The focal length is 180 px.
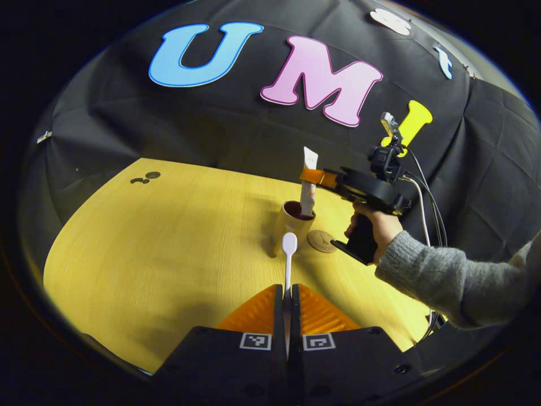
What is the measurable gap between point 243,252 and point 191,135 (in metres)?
0.444

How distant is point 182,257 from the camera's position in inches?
11.75

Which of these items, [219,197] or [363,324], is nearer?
[363,324]

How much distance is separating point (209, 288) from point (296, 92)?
0.596m

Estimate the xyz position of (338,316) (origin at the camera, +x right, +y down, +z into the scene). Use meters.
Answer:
(0.039, 0.078, 0.083)

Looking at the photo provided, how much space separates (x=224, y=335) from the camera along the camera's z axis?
0.064 metres

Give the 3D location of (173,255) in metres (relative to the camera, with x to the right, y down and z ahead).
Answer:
(-0.186, 0.109, 0.296)

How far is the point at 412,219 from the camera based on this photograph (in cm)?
81.4

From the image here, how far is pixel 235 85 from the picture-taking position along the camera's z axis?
411 mm

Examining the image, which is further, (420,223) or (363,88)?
(420,223)

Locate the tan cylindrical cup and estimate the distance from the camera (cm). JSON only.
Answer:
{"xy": [295, 224], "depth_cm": 33.9}

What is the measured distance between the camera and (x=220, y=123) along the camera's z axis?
49.8cm

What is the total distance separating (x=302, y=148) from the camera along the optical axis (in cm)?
58.6

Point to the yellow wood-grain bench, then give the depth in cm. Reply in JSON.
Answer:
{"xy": [154, 254], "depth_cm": 28.1}

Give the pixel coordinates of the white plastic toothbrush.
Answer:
(289, 254)

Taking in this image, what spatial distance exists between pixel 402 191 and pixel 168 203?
3.335ft

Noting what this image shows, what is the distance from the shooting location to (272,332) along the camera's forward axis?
0.238 ft

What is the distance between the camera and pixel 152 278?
0.776ft

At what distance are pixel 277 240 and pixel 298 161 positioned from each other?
1.223ft

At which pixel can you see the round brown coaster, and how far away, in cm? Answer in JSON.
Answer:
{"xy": [321, 241], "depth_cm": 44.0}

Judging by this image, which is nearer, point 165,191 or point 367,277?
point 367,277
